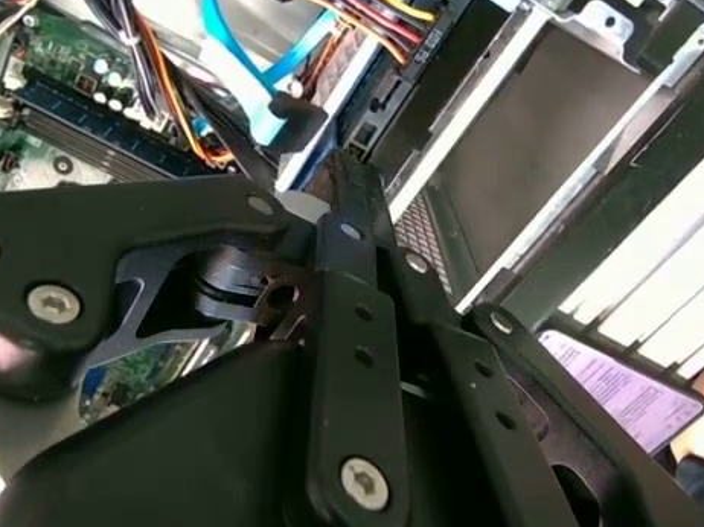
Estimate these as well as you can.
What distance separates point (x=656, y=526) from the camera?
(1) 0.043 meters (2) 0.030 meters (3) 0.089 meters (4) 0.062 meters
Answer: 3
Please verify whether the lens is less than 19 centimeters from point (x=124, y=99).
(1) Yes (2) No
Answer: 2
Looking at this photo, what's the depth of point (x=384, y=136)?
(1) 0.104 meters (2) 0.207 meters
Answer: 2
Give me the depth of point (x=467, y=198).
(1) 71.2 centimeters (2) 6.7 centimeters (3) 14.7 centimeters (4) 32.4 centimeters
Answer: 4
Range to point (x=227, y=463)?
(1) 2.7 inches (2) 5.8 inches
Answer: 1
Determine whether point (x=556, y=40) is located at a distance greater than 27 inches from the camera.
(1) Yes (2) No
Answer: 2
